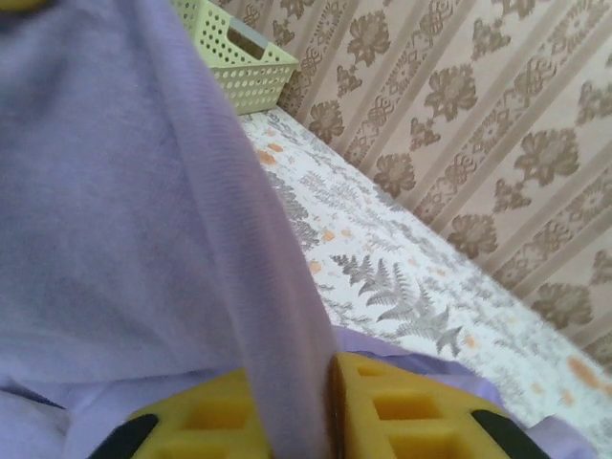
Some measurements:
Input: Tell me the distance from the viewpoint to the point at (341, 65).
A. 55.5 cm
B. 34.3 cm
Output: A. 55.5 cm
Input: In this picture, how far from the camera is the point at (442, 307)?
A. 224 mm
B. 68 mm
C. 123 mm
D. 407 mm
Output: D. 407 mm
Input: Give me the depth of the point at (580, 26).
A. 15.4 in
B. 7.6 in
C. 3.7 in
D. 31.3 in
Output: A. 15.4 in
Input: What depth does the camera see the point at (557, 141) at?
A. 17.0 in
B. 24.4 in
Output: A. 17.0 in
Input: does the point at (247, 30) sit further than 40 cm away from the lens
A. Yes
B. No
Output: A. Yes
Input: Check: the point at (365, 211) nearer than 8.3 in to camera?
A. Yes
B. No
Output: B. No
